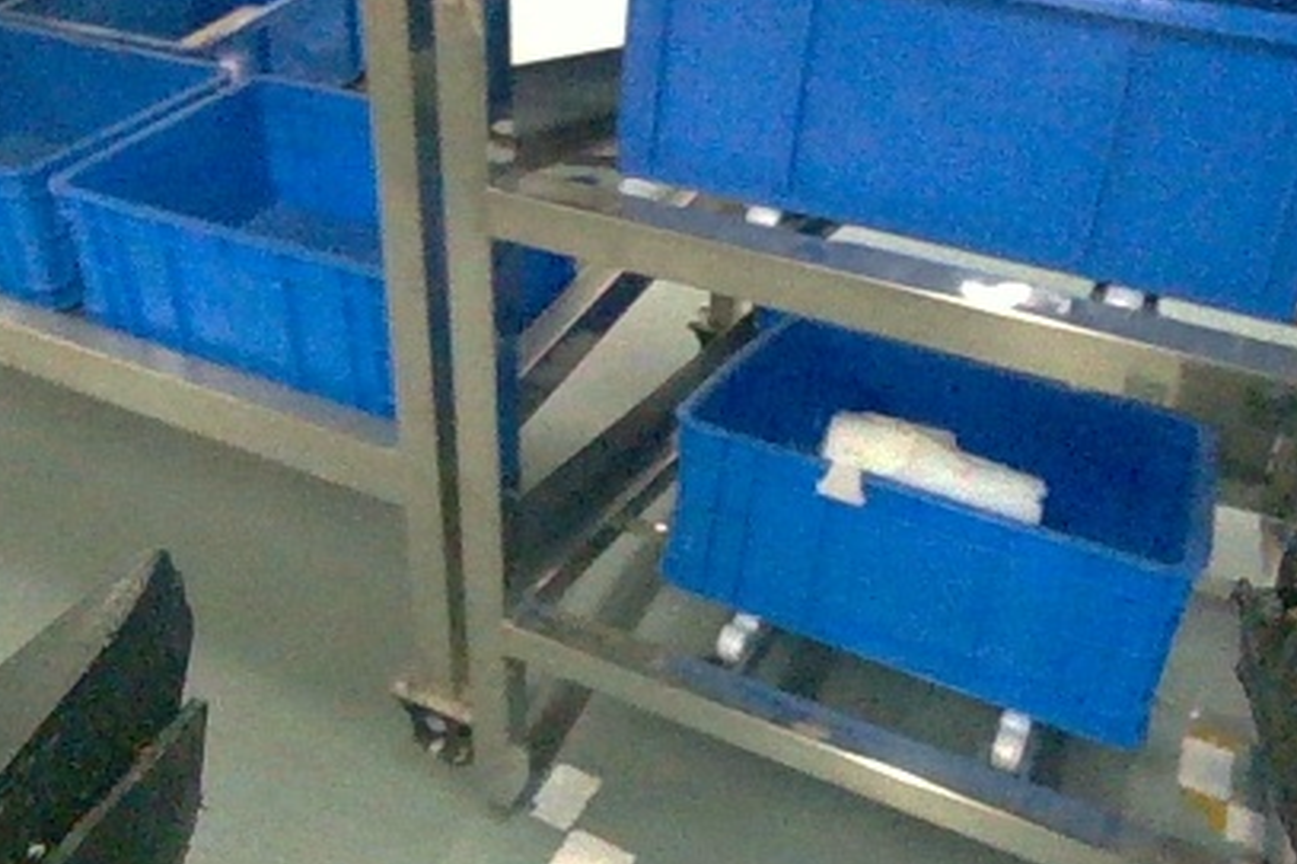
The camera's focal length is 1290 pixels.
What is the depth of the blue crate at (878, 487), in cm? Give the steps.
True span ~ 40.8 cm
Endpoints: (683, 419), (1188, 597)
Span in the image = sqrt((1188 - 683)**2 + (597 - 419)**2) = 535 px
Depth = focal length * true span / span in the image = 1290 * 40.8 / 535 = 98.4 cm
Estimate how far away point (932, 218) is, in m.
0.81
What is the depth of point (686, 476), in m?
1.10
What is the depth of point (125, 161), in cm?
130.1
